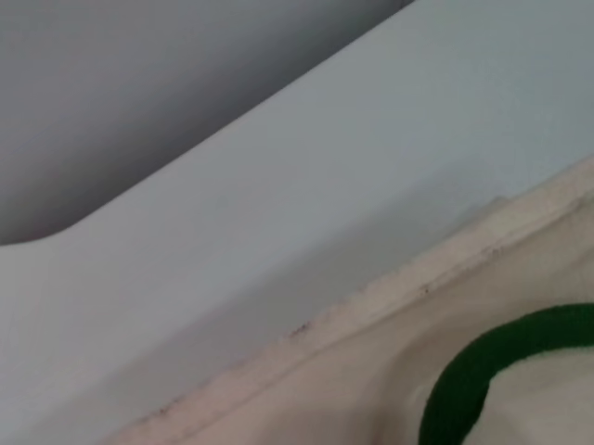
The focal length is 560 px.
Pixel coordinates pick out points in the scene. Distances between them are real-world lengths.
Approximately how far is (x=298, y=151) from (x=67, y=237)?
120 millimetres

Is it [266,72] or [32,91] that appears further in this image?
[266,72]

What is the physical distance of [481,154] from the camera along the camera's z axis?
29.1cm

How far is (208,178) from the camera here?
0.284 metres

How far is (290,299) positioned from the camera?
0.252 metres

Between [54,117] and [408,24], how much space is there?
0.207 meters

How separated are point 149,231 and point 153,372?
0.068m

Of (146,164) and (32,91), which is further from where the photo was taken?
(146,164)

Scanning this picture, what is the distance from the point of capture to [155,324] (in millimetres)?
246

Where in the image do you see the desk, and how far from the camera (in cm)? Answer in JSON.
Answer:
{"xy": [326, 167], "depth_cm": 28.7}

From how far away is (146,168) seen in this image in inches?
12.99

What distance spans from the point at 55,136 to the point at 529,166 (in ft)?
0.761

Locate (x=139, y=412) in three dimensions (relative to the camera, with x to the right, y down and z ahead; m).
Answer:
(-0.061, 0.075, 0.229)

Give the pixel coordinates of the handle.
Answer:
(483, 366)

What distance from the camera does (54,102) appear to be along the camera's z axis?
0.835 feet

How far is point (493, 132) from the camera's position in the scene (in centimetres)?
29.8

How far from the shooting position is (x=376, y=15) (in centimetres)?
38.1

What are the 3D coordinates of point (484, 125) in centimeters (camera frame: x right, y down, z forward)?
(10.2, -5.3, 30.0)
